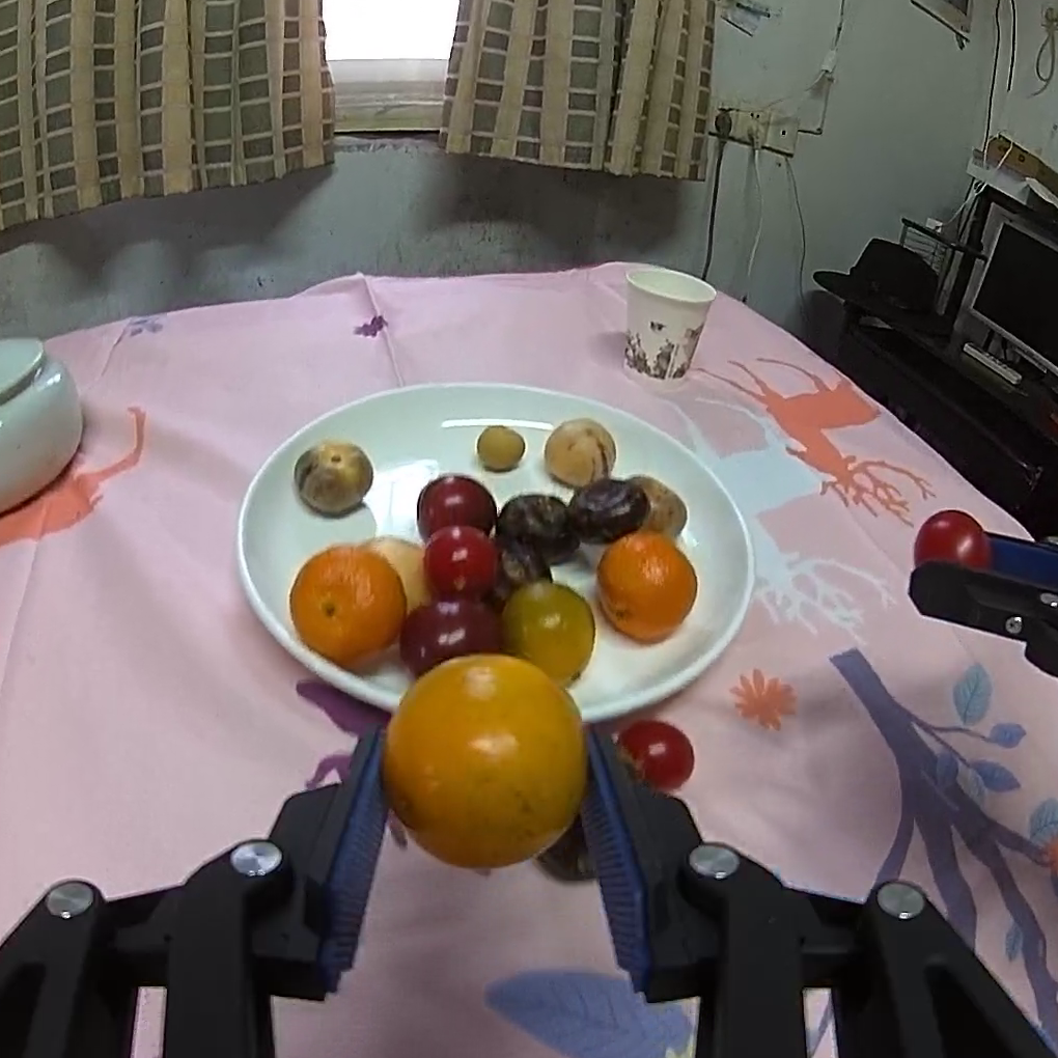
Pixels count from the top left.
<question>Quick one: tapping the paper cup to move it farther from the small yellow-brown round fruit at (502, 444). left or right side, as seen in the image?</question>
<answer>left</answer>
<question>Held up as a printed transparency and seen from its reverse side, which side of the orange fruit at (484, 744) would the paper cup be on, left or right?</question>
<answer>left</answer>
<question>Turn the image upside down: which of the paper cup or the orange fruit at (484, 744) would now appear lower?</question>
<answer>the paper cup</answer>
